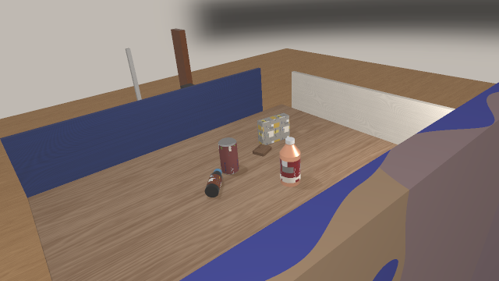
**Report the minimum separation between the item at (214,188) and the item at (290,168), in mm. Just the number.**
199

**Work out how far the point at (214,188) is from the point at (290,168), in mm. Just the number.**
254

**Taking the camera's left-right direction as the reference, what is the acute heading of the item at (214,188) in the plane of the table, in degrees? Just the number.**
85

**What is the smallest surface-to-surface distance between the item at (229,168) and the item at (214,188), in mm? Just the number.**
19

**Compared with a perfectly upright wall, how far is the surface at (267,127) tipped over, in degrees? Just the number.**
0

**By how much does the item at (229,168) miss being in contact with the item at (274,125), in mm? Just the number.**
184

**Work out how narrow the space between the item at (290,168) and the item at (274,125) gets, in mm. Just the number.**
242

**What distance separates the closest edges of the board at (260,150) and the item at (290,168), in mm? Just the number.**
162

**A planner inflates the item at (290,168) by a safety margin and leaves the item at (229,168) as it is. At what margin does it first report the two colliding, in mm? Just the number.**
164

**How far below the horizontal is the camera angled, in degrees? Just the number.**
27

